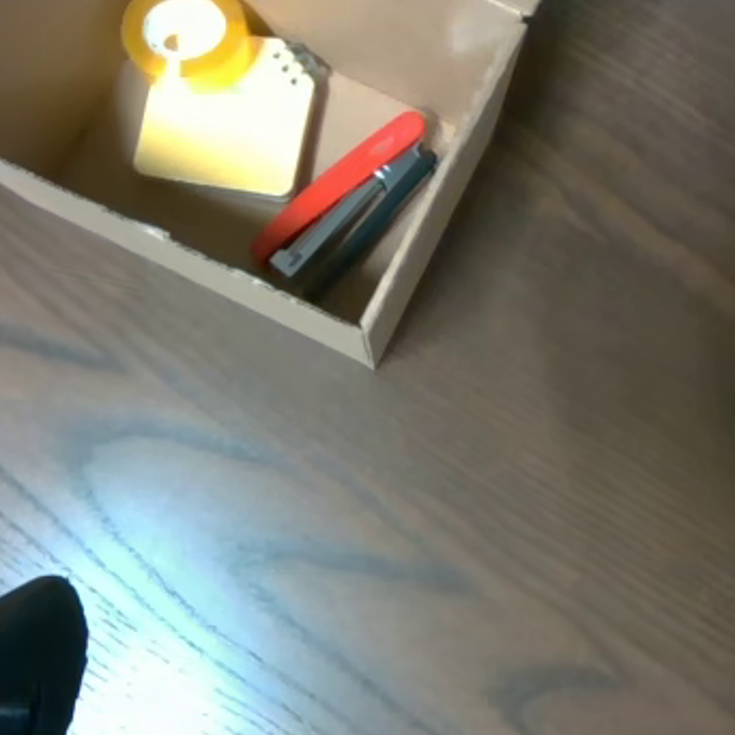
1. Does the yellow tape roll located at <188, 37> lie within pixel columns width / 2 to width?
no
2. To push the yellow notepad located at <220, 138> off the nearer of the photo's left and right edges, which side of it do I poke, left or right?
right
